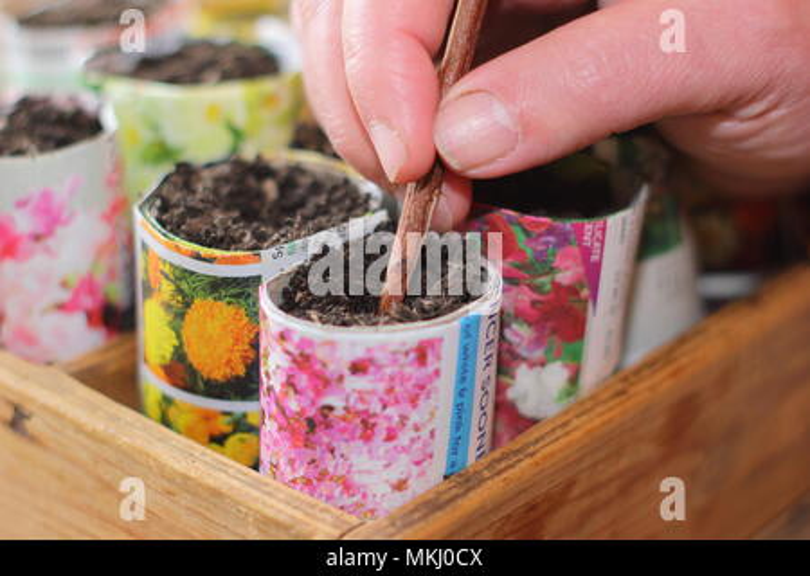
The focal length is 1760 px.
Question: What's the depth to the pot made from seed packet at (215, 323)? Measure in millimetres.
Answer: Close to 362 mm.

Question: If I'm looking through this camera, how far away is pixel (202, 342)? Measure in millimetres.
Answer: Approximately 365 mm.

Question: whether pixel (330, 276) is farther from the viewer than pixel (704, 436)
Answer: no

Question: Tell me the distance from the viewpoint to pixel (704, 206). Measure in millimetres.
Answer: I'd estimate 479 mm.

